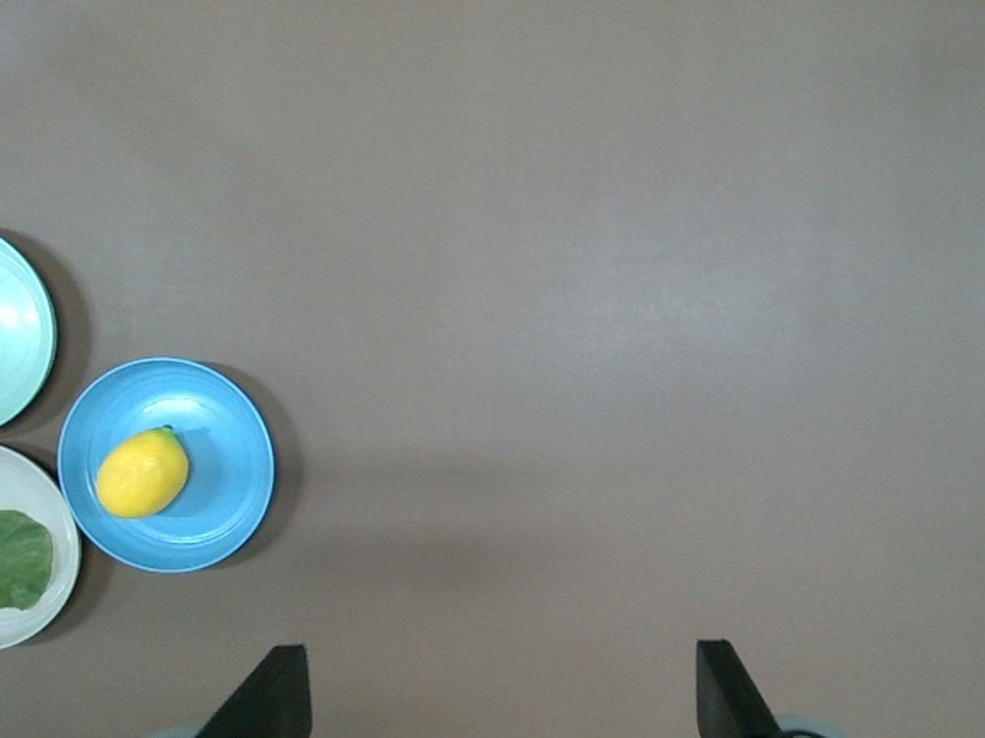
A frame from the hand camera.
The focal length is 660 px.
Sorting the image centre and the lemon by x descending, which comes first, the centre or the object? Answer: the centre
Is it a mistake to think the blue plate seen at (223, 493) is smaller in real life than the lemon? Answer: yes
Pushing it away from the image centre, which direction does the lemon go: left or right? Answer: left
